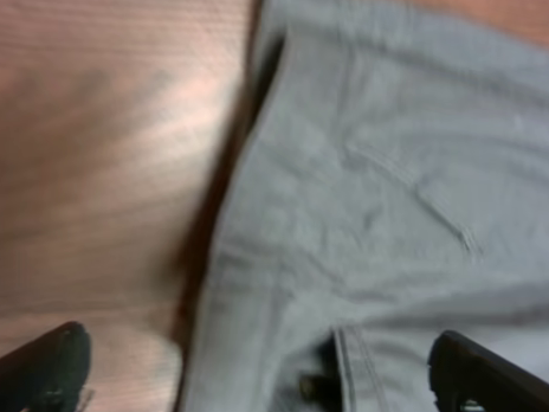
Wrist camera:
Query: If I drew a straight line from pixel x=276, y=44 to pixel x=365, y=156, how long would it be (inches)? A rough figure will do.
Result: 3 inches.
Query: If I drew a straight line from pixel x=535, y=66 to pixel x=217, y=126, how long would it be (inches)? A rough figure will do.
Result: 9 inches.
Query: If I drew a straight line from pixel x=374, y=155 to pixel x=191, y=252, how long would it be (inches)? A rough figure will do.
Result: 5 inches.
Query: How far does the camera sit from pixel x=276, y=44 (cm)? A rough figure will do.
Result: 22 centimetres.
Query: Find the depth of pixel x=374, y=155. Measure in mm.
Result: 247 millimetres.
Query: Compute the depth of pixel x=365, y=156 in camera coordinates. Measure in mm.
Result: 245 millimetres.
